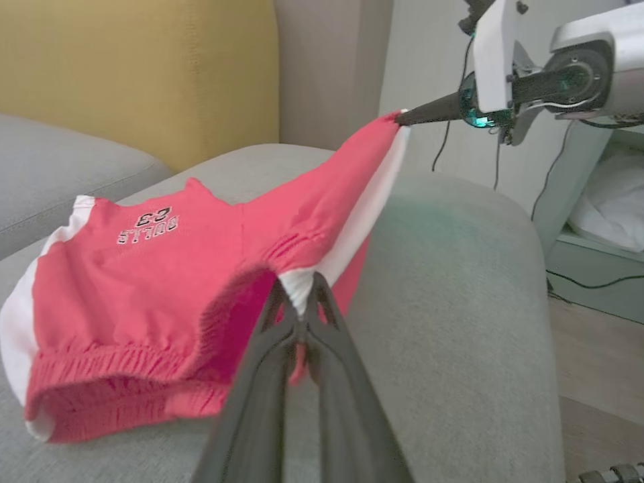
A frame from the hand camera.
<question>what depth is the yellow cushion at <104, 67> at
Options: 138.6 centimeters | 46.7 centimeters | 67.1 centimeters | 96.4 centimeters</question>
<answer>67.1 centimeters</answer>
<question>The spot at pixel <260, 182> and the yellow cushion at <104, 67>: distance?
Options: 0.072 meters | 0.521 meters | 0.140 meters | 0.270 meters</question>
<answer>0.521 meters</answer>
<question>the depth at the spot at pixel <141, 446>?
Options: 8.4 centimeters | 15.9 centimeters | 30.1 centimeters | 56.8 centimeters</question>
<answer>15.9 centimeters</answer>
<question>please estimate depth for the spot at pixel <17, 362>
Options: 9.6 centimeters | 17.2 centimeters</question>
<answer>17.2 centimeters</answer>
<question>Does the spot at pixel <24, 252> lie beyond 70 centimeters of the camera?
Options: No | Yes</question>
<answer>No</answer>
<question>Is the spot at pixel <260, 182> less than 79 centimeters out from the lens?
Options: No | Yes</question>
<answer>Yes</answer>
